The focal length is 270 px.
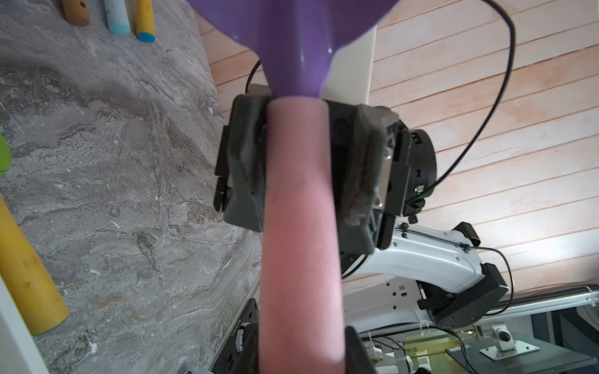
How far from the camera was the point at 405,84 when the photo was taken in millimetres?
678

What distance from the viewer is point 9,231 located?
19.6 centimetres

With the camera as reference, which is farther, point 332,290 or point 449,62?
point 449,62

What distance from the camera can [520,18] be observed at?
0.608m

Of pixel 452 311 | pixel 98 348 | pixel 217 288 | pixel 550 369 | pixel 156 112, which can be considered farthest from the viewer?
pixel 550 369

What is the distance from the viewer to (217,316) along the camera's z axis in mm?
470

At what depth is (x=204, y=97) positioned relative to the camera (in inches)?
23.73

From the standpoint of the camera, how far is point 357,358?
77 mm

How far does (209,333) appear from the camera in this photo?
17.15 inches

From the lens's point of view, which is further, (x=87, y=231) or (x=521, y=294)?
(x=521, y=294)

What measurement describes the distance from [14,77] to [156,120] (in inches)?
7.19

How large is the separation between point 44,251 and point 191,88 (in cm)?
39.5

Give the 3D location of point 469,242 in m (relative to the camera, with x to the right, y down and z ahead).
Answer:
(0.235, 0.072, 0.373)

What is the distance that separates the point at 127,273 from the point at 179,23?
0.484 metres

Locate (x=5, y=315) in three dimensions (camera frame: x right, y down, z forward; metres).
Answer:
(-0.157, 0.064, 0.151)

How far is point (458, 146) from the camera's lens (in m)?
0.684

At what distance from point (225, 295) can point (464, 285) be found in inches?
15.24

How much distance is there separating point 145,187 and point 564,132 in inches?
34.87

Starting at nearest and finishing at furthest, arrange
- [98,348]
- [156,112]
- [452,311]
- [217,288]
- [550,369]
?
[98,348]
[452,311]
[156,112]
[217,288]
[550,369]

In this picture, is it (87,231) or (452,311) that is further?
(452,311)

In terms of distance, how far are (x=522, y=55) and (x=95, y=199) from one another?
85.9 centimetres

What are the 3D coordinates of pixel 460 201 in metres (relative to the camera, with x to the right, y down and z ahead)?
(0.424, 0.036, 0.709)

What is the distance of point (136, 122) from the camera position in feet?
1.263
